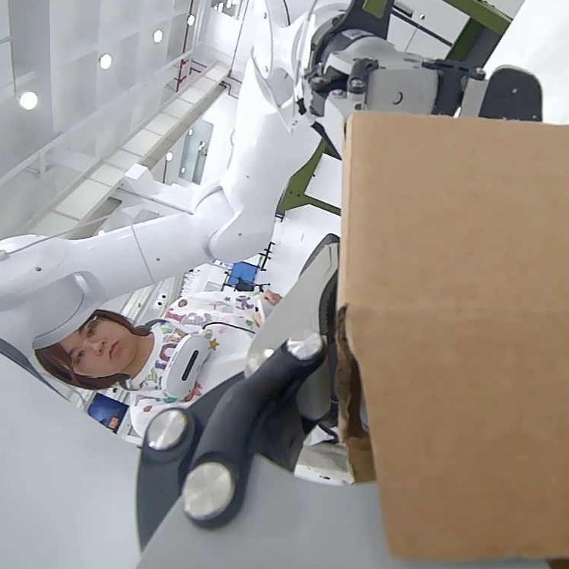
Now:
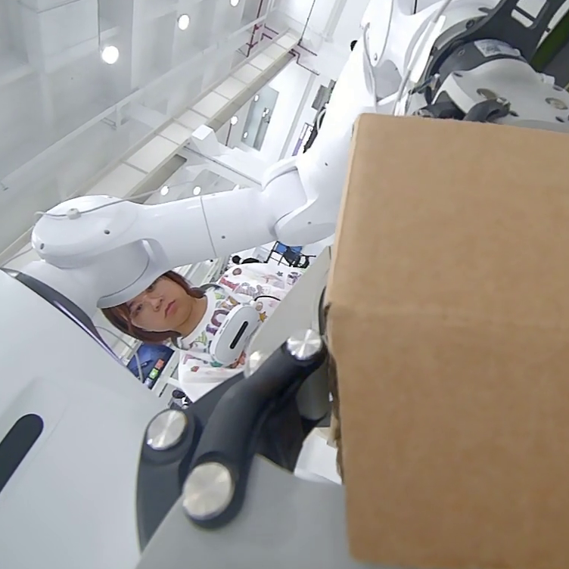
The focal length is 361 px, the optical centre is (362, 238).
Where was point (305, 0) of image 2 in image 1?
[230, 33]
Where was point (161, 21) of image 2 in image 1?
[81, 62]
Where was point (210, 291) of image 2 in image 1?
[156, 327]
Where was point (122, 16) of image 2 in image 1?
[39, 60]
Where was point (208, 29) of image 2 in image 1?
[132, 67]
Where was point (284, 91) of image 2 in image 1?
[219, 123]
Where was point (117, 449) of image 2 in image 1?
[67, 478]
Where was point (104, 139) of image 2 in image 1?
[28, 189]
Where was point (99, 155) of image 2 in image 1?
[24, 206]
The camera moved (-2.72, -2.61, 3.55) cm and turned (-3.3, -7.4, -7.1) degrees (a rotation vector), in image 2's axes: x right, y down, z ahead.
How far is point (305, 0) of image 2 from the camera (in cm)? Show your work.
Match in image 1: (230, 33)
Lens distortion: too large to triangulate
Depth ≈ 638.7 cm
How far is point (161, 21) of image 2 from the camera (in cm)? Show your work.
Match in image 1: (81, 62)
Lens distortion: too large to triangulate
Depth ≈ 481.7 cm
